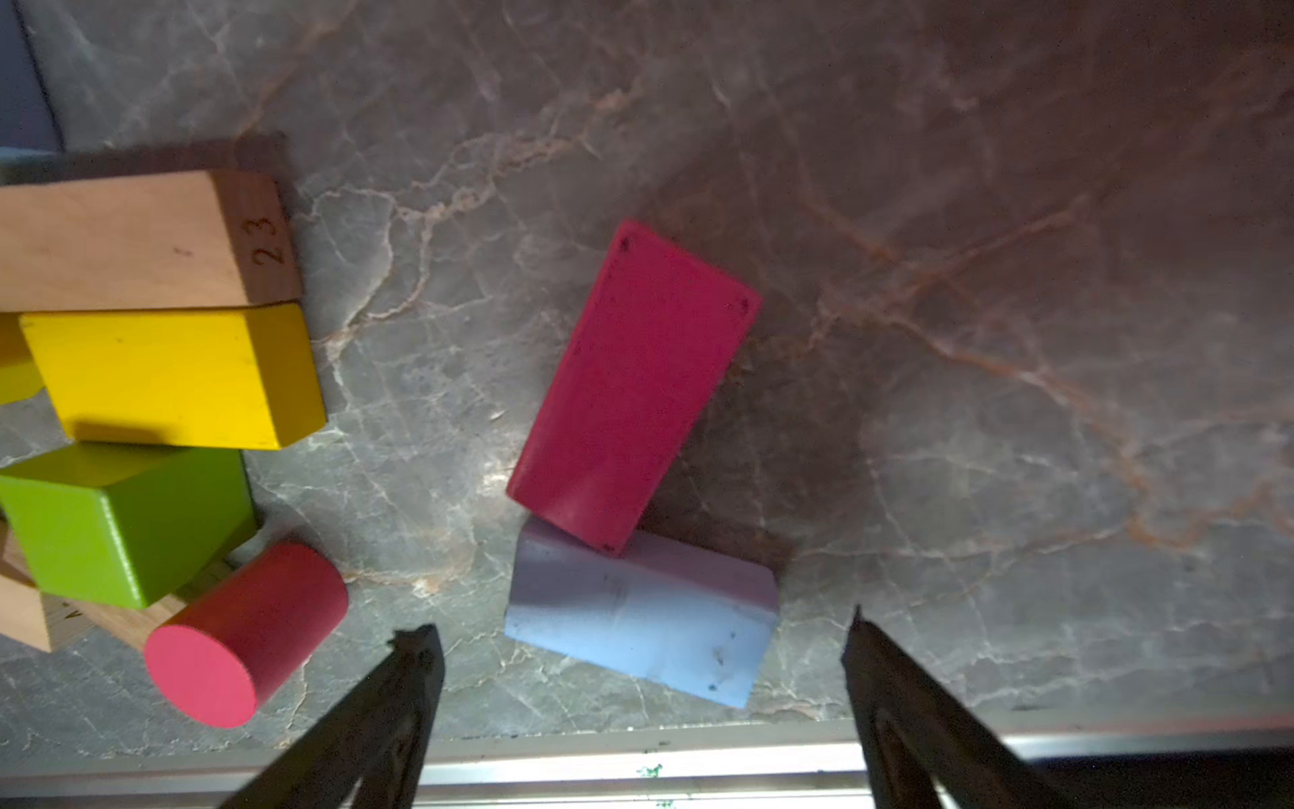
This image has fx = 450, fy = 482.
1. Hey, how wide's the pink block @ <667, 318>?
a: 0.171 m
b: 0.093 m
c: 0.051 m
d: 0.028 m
d
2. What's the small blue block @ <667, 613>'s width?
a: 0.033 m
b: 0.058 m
a
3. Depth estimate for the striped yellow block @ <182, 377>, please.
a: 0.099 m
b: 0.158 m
a
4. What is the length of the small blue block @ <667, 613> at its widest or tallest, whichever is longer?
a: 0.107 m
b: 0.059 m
b
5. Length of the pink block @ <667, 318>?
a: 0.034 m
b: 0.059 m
b
